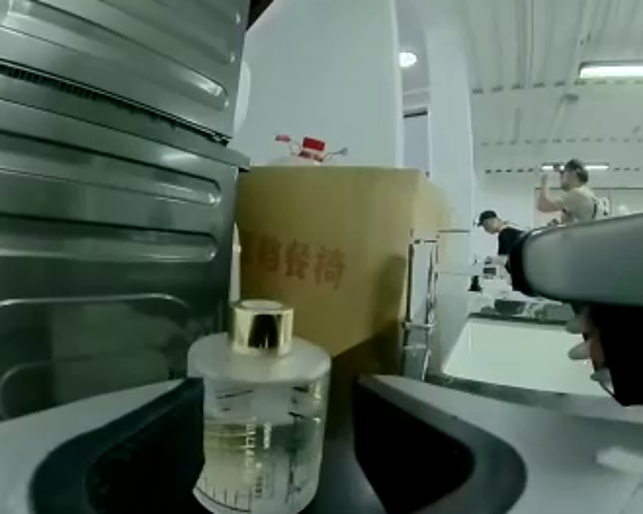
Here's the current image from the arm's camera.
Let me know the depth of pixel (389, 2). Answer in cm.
Approx. 95.8 cm
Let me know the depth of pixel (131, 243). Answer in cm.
Approx. 30.0 cm
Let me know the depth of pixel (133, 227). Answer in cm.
Approx. 30.0 cm
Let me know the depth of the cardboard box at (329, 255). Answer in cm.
Approx. 55.9 cm
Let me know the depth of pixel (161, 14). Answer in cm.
Approx. 27.8 cm
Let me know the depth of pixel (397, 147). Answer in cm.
Approx. 97.9 cm
